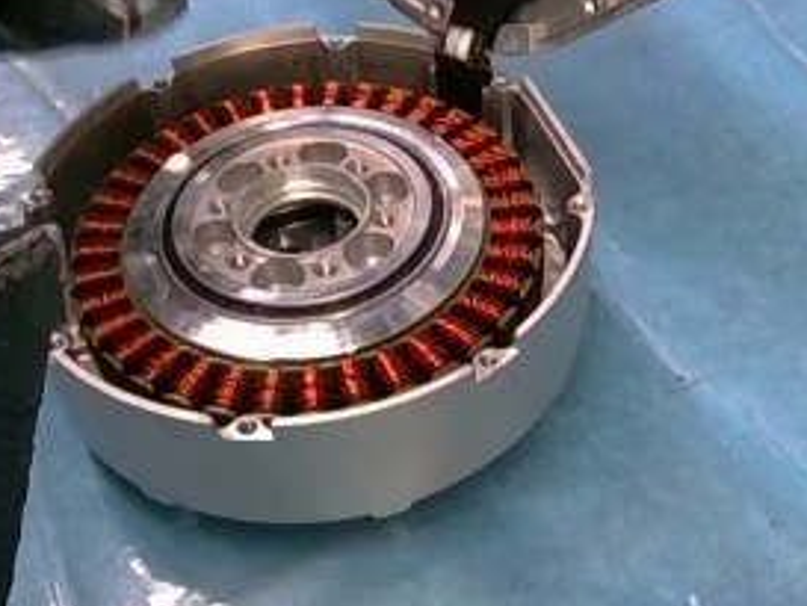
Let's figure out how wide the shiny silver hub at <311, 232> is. 0.058 m
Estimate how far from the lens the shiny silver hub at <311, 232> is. 0.200 m
